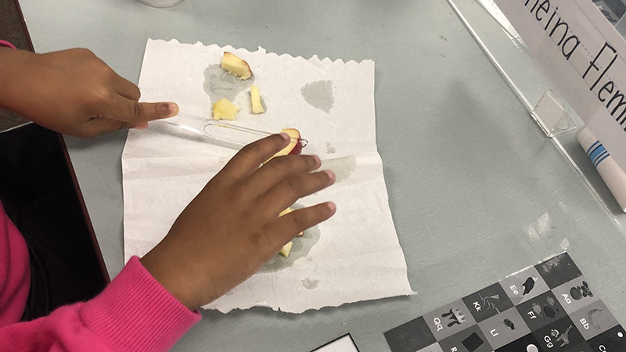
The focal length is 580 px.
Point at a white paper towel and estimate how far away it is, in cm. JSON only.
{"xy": [329, 134], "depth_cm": 48.9}
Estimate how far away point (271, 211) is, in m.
0.400
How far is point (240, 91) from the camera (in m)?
0.499
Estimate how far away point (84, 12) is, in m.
0.530
